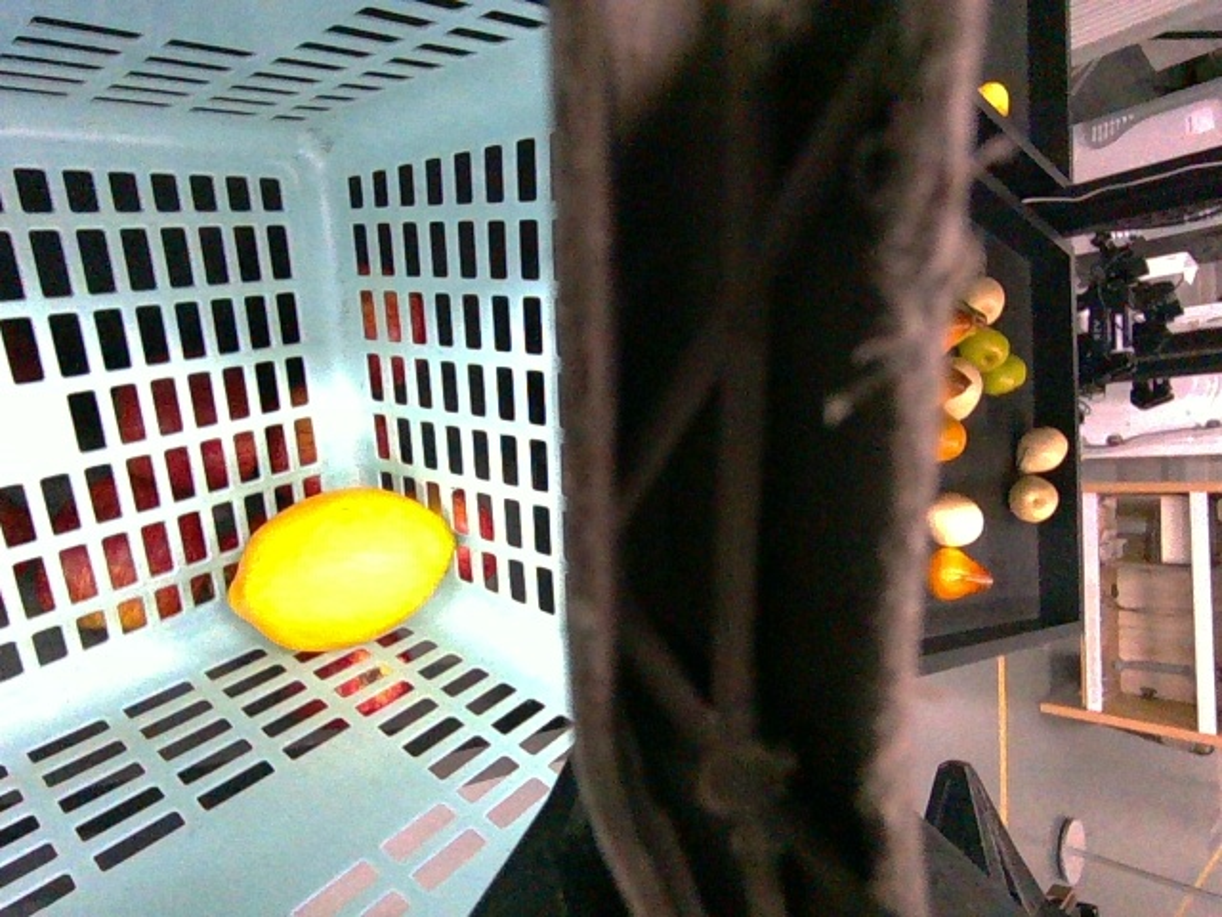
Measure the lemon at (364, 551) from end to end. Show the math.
Real size ≈ 8.0 cm
Edge pixels: (255, 624), (427, 510)
Apparent size = √((427 − 255)² + (624 − 510)²) = 206 px
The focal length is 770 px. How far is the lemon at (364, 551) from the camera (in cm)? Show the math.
Distance from the camera = focal length × real size ÷ apparent size = 770 × 8.0 ÷ 206 = 29.9 cm
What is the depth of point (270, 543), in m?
0.297
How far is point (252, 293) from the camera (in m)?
0.300
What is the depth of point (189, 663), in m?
0.305
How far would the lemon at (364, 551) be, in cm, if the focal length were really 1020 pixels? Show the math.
Distance from the camera = focal length × real size ÷ apparent size = 1020 × 8.0 ÷ 206 = 39.6 cm
